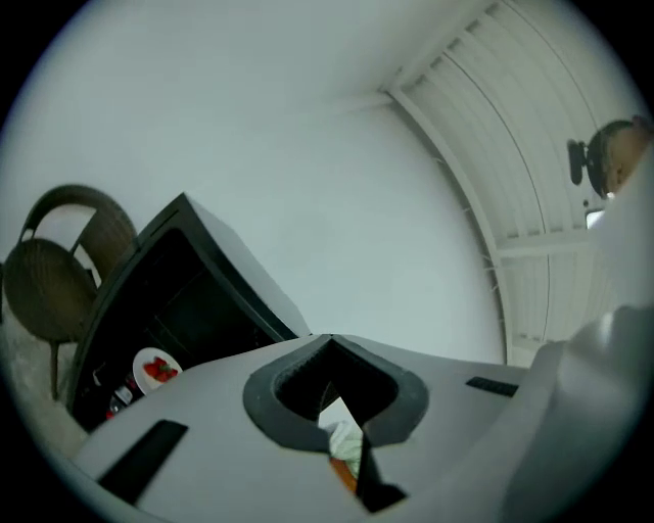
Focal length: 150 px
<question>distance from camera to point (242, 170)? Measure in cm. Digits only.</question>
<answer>66.7</answer>
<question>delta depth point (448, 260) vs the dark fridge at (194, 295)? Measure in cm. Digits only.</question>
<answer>70.3</answer>
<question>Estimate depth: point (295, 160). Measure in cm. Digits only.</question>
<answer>75.7</answer>
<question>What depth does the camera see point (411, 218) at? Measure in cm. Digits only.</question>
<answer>99.5</answer>
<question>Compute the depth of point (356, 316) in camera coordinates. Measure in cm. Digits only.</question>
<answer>82.9</answer>
